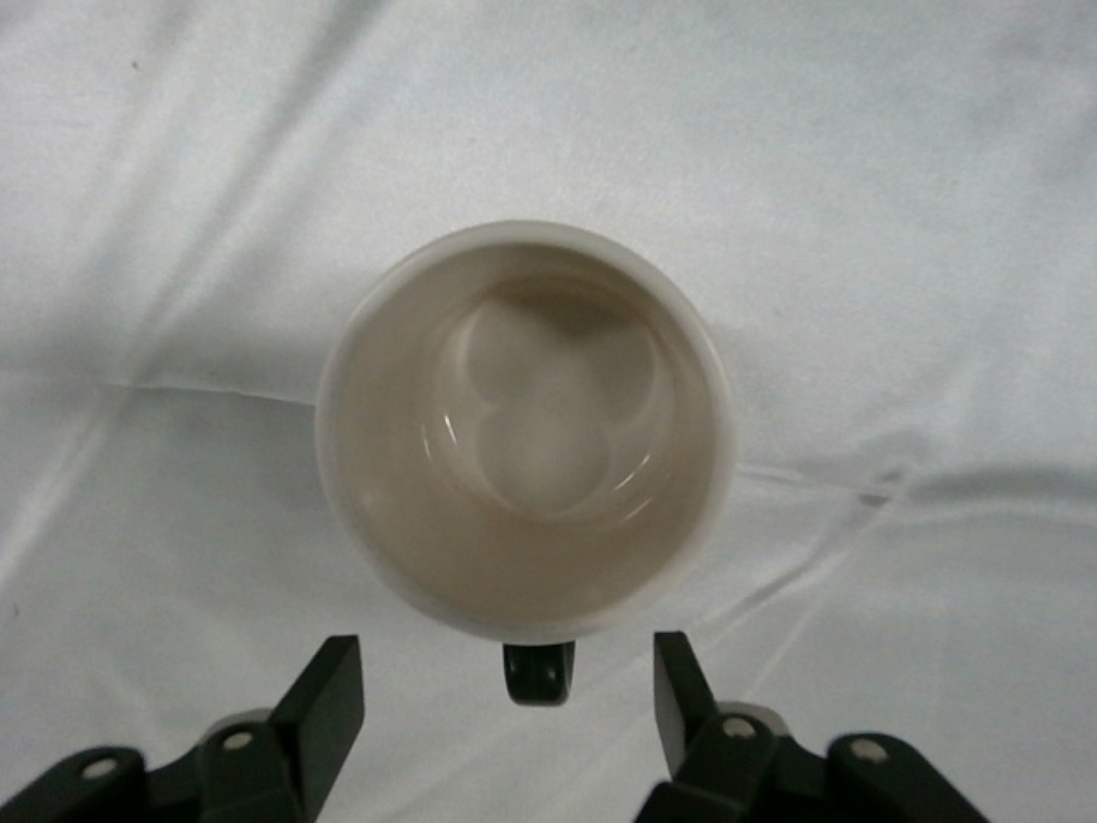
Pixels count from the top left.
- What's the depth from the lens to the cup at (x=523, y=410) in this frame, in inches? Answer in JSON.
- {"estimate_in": 8.5}
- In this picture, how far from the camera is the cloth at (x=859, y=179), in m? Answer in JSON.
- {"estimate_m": 0.219}
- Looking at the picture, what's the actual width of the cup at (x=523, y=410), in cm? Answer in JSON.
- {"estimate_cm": 10.2}
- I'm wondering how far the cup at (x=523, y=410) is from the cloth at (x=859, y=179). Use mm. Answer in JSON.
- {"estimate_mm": 136}
